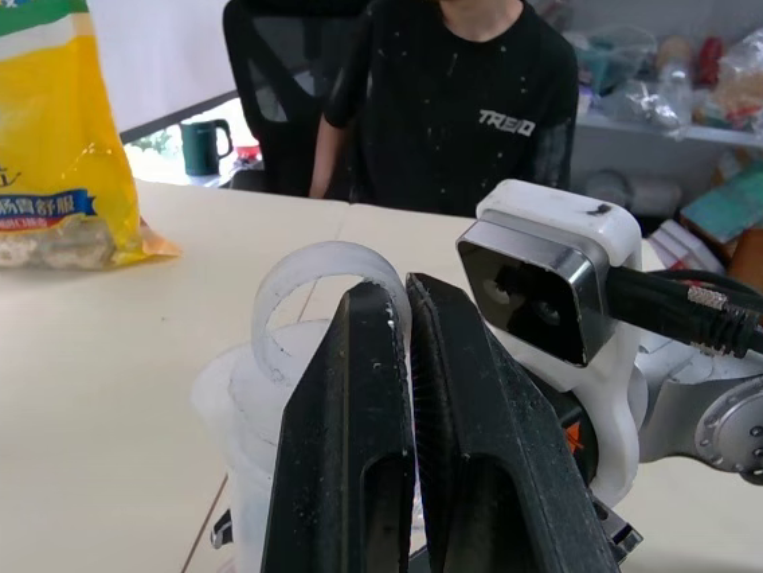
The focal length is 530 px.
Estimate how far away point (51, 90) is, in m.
0.422
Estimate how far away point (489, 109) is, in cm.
86.8
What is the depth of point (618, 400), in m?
0.161
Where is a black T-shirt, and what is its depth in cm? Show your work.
Position in the image: (462, 116)
Opposite edges: (333, 91), (574, 118)
Size in pixels = √((574 - 333)² + (118 - 91)²) = 243 px
Actual size ≈ 41.4 cm
Depth = focal length × actual size / size in pixels = 530 × 41.4 / 243 = 90.3 cm
